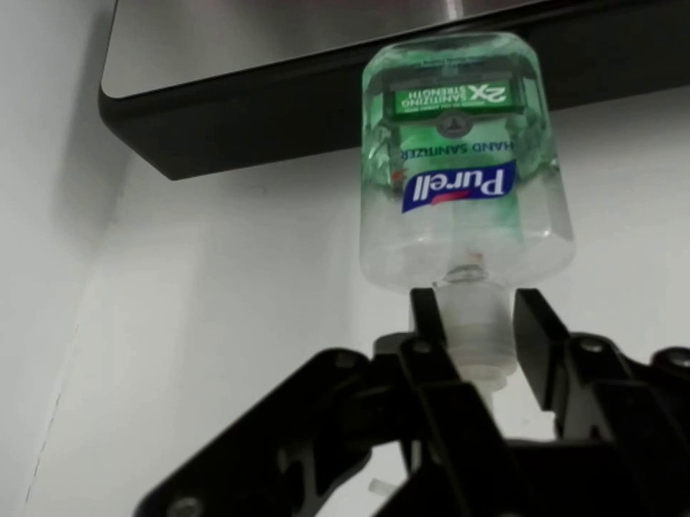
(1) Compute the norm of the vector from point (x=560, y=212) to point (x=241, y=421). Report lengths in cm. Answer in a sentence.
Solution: The straight-line distance between point (x=560, y=212) and point (x=241, y=421) is 12.1 centimeters.
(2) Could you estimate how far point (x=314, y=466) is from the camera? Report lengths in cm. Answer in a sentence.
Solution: Measured from the camera, point (x=314, y=466) is 10.4 centimeters away.
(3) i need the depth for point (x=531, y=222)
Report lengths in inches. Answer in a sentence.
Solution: Point (x=531, y=222) has a depth from the camera of 6.4 inches.
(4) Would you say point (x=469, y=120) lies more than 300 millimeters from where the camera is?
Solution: No
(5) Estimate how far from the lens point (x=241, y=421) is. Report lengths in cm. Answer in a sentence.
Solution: The estimated depth of point (x=241, y=421) from the camera is 10.1 centimeters.
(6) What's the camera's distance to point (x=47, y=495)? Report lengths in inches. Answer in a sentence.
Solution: In camera coordinates, point (x=47, y=495) has a depth of 11.8 inches.
